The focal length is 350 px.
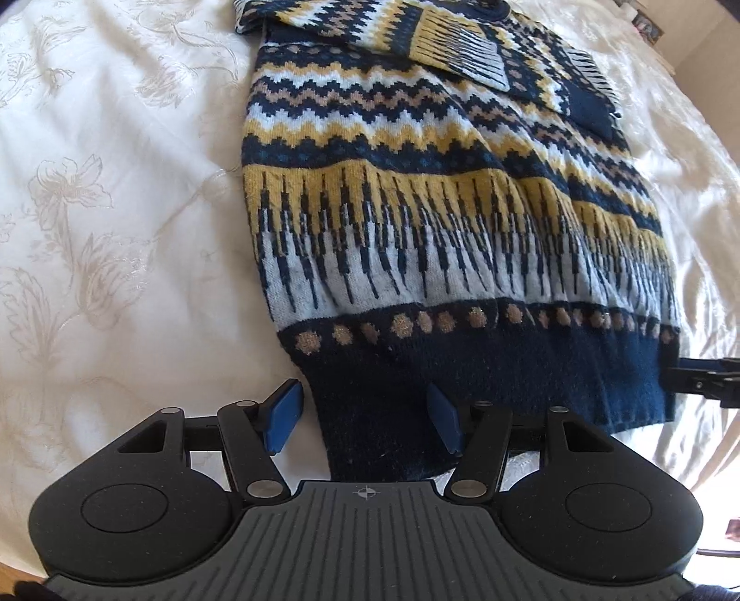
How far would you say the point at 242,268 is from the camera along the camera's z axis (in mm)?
159

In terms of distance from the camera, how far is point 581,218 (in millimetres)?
215

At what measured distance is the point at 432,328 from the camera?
16.5 centimetres

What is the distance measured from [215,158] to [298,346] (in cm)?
11.9

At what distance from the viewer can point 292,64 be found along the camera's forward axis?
19.6 cm

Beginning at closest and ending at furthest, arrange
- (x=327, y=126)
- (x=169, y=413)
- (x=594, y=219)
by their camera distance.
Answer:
(x=169, y=413) < (x=327, y=126) < (x=594, y=219)

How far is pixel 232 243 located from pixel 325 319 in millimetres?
62

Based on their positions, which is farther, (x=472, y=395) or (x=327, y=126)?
(x=327, y=126)

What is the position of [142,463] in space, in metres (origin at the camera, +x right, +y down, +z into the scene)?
(-0.051, 0.035, 0.060)

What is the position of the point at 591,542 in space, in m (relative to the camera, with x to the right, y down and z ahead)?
(0.039, 0.040, 0.039)

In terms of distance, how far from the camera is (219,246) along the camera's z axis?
160 mm

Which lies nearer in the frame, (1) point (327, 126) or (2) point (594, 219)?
(1) point (327, 126)

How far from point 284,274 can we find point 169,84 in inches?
6.88

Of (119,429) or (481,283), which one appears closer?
(119,429)

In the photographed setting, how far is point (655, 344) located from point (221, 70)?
395 millimetres

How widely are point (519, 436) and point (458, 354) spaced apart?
80 millimetres

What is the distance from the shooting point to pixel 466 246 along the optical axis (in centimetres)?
18.3

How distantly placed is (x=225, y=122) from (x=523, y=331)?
8.53 inches

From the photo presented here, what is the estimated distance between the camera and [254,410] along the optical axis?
0.099 metres

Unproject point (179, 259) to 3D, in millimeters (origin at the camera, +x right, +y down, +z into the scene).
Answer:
(-93, -25, 153)

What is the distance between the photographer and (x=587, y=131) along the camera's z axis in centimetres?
26.7

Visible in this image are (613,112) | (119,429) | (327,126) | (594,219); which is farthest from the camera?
(613,112)

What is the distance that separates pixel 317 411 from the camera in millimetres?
143
